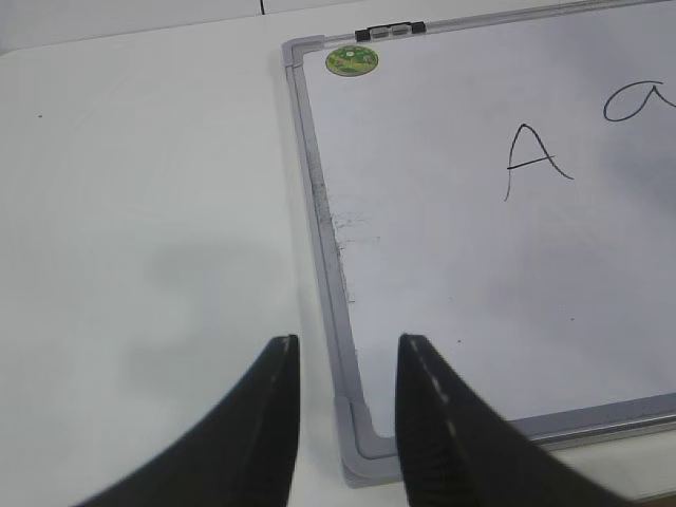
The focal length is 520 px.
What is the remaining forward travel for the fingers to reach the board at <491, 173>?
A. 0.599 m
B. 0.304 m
B
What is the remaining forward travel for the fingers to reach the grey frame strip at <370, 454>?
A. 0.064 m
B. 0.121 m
B
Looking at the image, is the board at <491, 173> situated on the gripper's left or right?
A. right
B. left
A
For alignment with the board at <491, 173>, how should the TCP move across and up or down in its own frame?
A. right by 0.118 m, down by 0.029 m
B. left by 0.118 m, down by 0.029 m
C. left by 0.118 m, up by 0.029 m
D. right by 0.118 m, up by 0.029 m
A
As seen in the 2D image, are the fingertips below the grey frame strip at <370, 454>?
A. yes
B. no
B
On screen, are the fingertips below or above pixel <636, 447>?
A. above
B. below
A
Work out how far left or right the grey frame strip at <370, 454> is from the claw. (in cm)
Right by 1.4 cm.
